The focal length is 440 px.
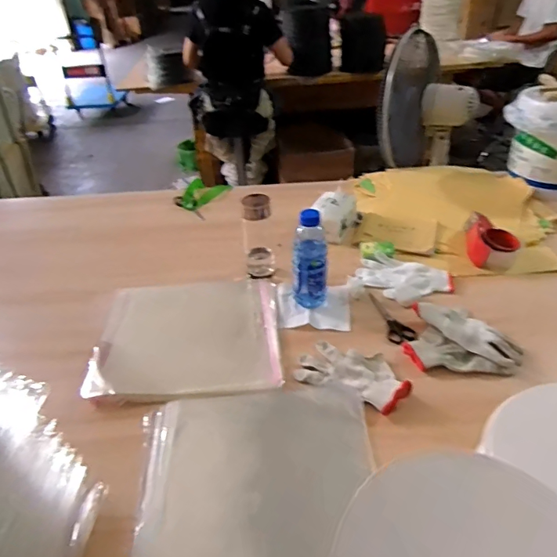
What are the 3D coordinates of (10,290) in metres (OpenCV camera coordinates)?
(-0.661, 0.029, 1.068)

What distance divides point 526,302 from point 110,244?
3.231ft

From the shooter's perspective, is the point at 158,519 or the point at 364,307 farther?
the point at 364,307

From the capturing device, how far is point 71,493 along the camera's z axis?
1.834ft

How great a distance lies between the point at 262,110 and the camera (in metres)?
2.05

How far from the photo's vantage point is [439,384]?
2.444 feet

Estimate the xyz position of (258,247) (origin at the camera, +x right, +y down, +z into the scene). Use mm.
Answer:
(-46, -71, 1016)

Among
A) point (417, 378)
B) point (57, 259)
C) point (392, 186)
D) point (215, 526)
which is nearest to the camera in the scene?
point (215, 526)

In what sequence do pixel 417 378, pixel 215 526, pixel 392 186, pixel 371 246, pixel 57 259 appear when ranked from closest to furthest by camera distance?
pixel 215 526 < pixel 417 378 < pixel 371 246 < pixel 57 259 < pixel 392 186

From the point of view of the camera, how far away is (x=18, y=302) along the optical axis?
1059mm

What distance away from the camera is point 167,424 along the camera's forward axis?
2.267 ft

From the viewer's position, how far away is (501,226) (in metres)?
1.07

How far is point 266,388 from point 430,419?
0.851 feet

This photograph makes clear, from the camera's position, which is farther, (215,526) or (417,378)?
(417,378)

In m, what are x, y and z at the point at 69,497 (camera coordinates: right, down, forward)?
(-0.262, 0.273, 0.554)

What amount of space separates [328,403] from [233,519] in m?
0.22

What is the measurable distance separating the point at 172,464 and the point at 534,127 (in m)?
1.17

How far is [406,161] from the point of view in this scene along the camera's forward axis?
144.8cm

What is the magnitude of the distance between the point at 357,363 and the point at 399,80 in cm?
97.2

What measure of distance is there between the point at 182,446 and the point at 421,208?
0.83 meters

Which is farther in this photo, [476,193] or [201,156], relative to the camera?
[201,156]

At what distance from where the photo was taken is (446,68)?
8.249ft

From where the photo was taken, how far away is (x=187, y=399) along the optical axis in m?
0.73
